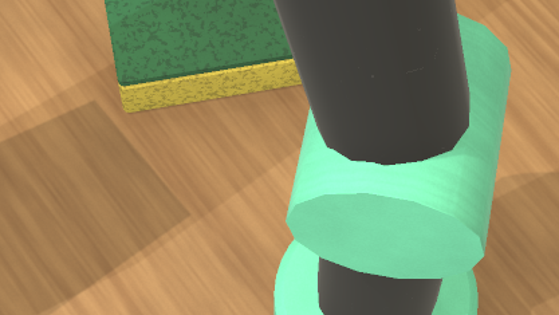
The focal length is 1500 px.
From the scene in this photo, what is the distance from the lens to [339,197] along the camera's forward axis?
0.48 metres

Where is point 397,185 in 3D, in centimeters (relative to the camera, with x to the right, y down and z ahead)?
(3.8, 0.9, 47.9)

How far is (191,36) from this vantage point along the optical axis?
709 millimetres

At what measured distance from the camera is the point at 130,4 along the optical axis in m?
0.72

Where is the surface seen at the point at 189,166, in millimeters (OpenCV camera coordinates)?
(-43, 4, 716)

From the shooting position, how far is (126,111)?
2.382 ft

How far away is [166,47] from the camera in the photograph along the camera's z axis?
70.6 cm

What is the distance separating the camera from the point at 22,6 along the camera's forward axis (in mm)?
755

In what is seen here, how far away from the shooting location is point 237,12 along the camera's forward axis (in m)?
0.71

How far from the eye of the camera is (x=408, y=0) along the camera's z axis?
409mm

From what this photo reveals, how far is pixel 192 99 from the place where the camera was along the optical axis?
2.385ft
